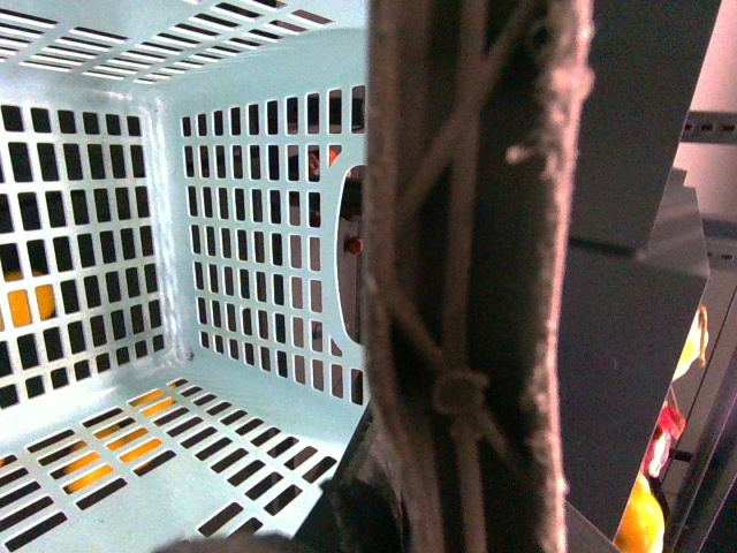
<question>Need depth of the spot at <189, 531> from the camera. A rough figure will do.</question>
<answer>23 cm</answer>
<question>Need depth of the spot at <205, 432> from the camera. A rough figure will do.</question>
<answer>42 cm</answer>
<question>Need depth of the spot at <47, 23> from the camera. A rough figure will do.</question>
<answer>19 cm</answer>
